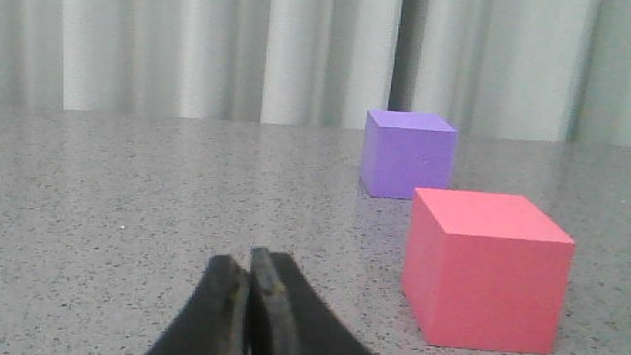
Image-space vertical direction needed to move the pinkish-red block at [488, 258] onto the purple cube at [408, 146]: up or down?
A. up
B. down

A. up

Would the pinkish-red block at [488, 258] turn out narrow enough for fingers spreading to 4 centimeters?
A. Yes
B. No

B. No

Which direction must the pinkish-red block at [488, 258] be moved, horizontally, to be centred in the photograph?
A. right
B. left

B. left

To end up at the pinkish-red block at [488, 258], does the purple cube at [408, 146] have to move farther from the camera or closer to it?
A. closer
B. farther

A. closer

